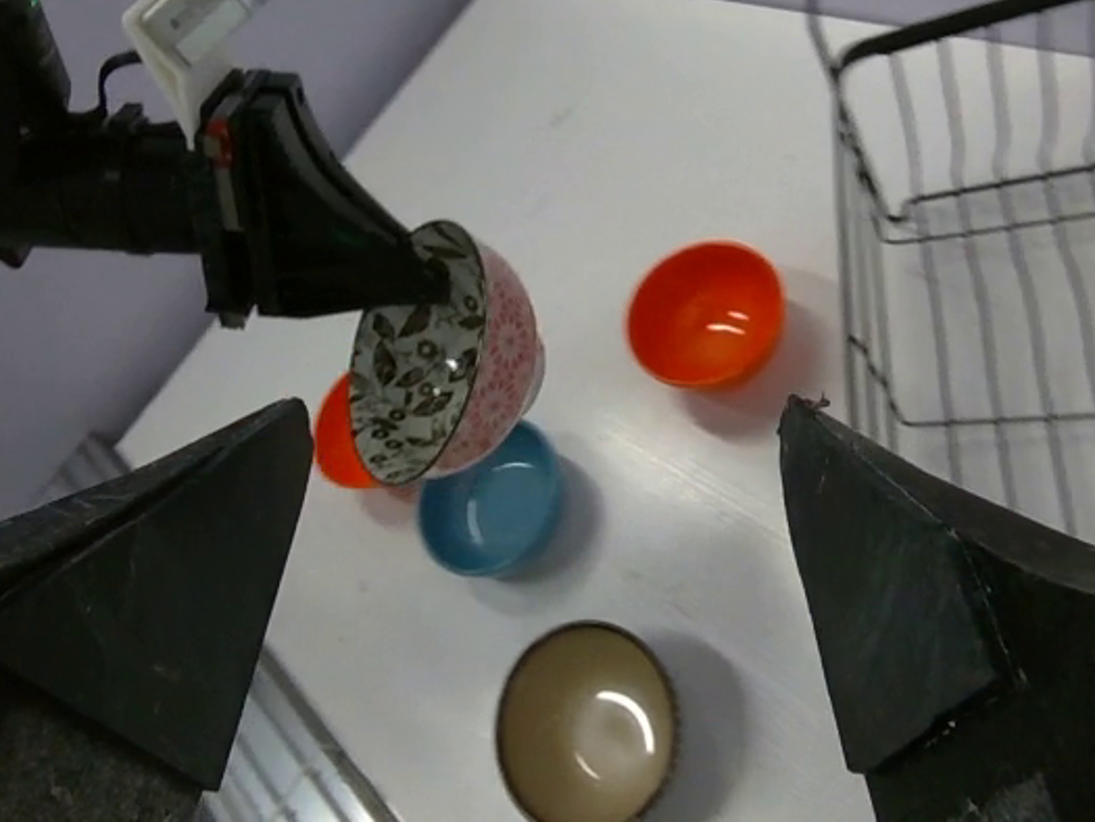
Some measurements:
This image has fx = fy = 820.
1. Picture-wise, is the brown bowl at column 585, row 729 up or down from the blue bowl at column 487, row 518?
down
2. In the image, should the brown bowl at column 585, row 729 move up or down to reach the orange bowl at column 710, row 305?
up
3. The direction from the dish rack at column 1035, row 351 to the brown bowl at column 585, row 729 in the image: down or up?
down
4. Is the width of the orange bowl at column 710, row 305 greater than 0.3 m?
nope
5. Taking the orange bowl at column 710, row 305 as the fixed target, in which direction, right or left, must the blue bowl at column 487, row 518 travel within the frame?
right
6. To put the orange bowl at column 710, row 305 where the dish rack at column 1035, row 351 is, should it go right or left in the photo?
right
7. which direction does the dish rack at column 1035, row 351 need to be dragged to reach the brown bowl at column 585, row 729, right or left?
left
